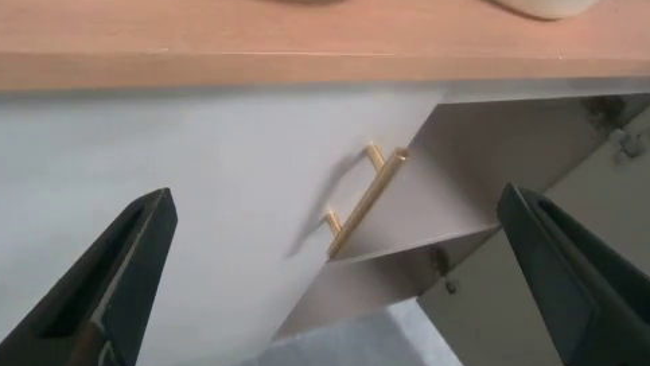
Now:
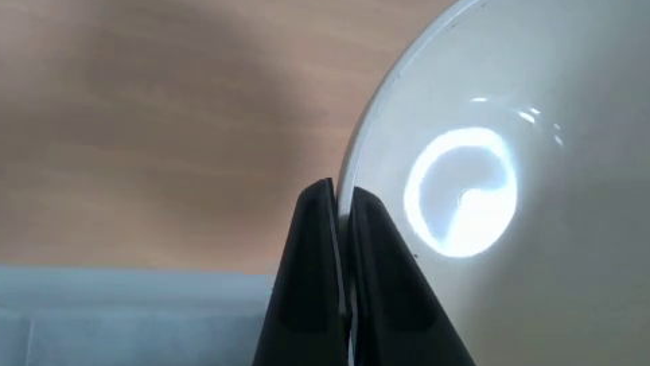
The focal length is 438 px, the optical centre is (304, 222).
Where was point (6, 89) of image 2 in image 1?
out of view
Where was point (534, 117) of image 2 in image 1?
out of view
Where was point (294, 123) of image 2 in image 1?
out of view
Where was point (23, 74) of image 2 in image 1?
out of view
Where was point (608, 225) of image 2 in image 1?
out of view
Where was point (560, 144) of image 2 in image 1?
out of view
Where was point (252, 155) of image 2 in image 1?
out of view
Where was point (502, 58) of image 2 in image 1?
out of view
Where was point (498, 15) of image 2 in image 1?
out of view
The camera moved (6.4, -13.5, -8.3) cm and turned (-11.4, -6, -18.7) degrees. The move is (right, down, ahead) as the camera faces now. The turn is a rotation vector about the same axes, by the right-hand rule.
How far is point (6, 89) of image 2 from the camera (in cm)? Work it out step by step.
Match in image 1: out of view, so can't triangulate
Depth ≈ 22.1 cm
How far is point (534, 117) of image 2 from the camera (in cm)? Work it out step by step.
Match in image 1: out of view, so can't triangulate
Depth ≈ 17.0 cm
